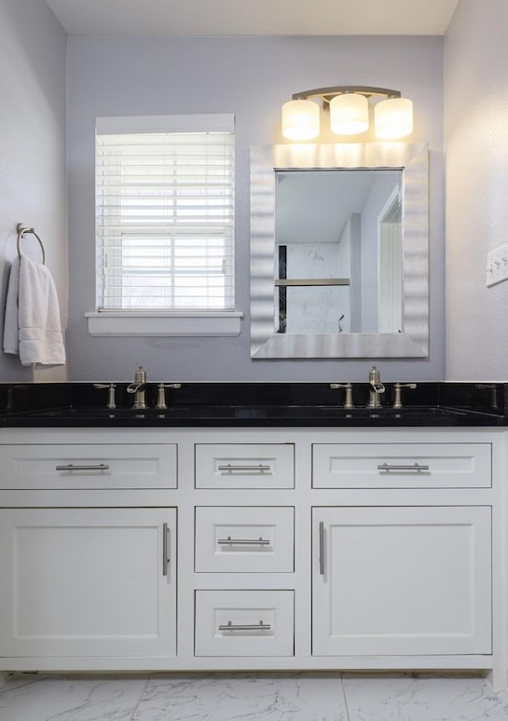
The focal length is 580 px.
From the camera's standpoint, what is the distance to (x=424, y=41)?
2310 mm

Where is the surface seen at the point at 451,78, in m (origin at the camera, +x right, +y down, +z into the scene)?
(0.75, -1.07, 2.22)

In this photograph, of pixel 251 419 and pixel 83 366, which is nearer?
pixel 251 419

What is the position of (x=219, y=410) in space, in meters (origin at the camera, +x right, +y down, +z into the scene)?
(-0.12, 0.17, 2.03)

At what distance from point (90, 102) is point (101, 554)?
5.70 feet

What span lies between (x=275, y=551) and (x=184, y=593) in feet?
0.95

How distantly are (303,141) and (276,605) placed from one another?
1691mm

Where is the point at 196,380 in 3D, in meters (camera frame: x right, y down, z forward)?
(-0.23, 0.08, 2.32)

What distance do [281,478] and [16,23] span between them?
1.71 metres

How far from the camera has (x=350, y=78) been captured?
2309 mm

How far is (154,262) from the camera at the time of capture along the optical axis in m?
2.34

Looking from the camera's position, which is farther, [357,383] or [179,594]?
[357,383]

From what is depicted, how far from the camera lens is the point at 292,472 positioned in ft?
5.59

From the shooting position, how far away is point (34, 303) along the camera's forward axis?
6.09 feet

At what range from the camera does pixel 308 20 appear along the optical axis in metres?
2.21

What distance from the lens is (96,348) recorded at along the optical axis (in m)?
2.32

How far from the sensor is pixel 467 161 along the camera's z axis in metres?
2.07

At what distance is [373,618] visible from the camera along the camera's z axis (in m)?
1.69

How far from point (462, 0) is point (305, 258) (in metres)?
1.06

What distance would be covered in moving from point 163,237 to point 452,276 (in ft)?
3.74

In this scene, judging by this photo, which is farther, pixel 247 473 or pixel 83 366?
pixel 83 366
